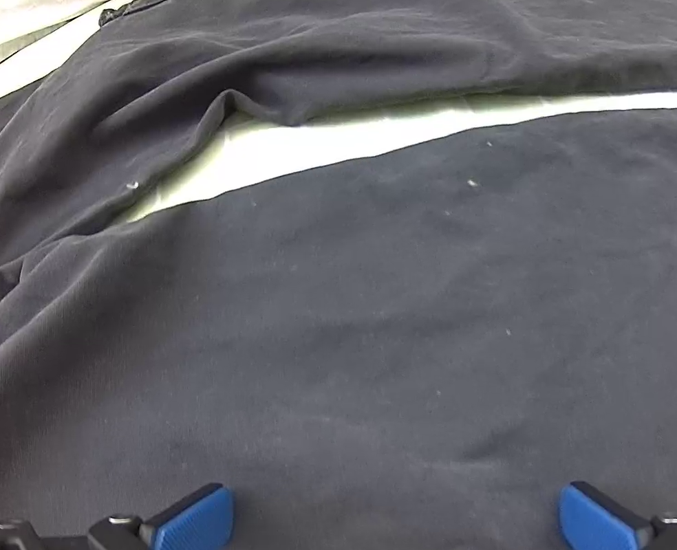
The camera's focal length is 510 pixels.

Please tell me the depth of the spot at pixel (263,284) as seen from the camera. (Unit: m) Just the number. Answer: 0.191
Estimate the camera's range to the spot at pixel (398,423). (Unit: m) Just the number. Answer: 0.153
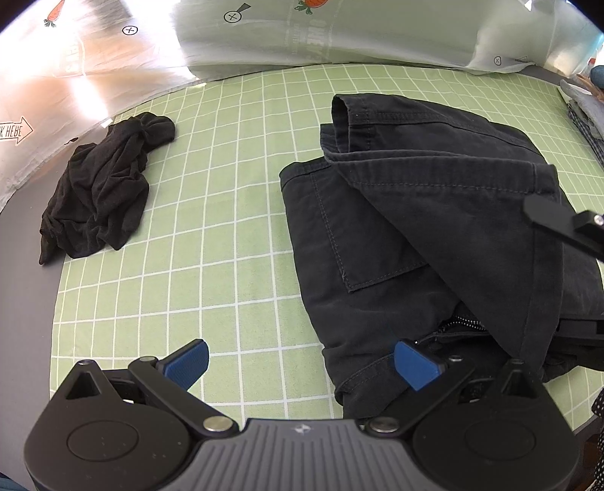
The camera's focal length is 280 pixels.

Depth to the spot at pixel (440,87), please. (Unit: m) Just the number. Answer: 0.457
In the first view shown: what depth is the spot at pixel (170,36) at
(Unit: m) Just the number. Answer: 0.302
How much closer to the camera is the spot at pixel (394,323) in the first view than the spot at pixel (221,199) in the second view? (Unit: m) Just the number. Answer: 0.171
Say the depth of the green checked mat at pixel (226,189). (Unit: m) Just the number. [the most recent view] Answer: 0.352
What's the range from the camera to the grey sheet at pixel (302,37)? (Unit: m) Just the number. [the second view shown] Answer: 0.391
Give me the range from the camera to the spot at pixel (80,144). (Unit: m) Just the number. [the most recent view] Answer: 0.444
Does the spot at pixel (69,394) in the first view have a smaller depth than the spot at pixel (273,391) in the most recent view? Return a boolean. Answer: True
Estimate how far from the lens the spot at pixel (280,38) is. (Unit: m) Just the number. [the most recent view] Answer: 0.386
